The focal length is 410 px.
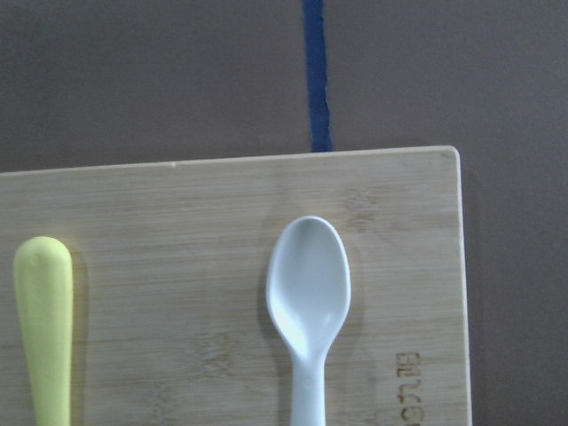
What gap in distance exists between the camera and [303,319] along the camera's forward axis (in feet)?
0.529

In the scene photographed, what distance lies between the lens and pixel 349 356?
0.169 meters

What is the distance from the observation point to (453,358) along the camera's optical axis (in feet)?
0.555

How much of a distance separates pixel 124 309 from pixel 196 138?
0.262 feet

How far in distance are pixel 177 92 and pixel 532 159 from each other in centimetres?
16.3

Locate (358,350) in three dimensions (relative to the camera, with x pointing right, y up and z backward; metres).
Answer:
(0.030, -0.055, -0.169)

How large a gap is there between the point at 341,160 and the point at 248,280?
0.206 ft

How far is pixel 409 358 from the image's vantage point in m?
0.169

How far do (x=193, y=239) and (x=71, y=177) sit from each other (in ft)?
0.187

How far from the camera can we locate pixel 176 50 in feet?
0.612

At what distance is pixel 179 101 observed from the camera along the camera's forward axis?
186 mm

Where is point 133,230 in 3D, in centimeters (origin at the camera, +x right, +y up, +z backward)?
(-6.2, -0.6, -17.0)

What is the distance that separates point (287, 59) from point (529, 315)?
159mm

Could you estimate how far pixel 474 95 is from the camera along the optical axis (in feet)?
0.613

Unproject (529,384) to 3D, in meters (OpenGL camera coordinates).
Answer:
(0.111, -0.077, -0.186)

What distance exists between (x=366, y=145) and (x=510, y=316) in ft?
0.331

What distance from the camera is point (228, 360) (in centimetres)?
17.0

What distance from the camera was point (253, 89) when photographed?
18.6cm
